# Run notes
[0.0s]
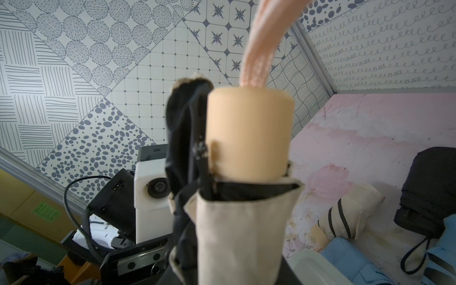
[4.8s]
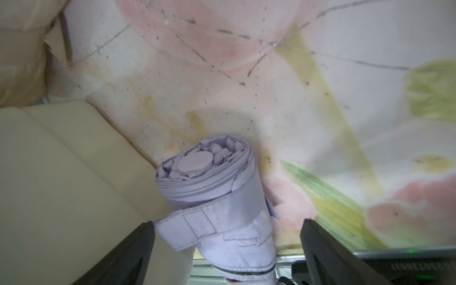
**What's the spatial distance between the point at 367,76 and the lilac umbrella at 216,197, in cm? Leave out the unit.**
9.6

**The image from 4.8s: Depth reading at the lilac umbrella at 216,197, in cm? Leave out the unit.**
9.4

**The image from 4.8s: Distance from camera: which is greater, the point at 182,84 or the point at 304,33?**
point at 182,84

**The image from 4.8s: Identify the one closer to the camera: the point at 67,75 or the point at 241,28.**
point at 241,28

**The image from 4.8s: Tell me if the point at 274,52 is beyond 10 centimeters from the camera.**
no

